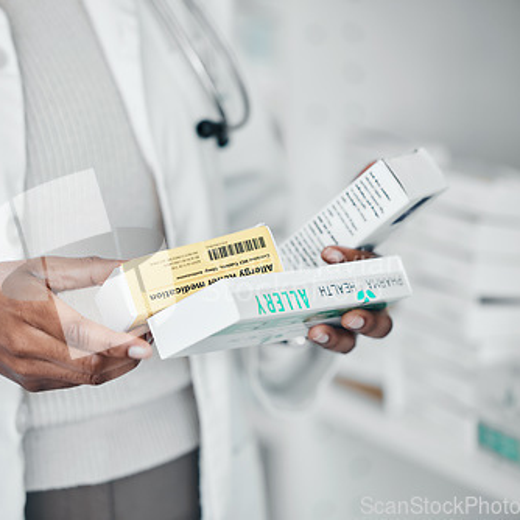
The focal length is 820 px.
Checking: how far is the yellow medicine box near (182, 274) from my camera right now?
Answer: 429 mm
Work out how far the spot at pixel (100, 343) is from the camera's viewpoint.
Answer: 411 mm
Who's closer to the camera, the cardboard packaging near (276, 307) or the spot at pixel (64, 444)?
Answer: the cardboard packaging near (276, 307)
Depth estimate for the spot at pixel (81, 363), please.
Answer: 426 mm
From the camera, how far is the spot at pixel (237, 245)?
Answer: 435 mm
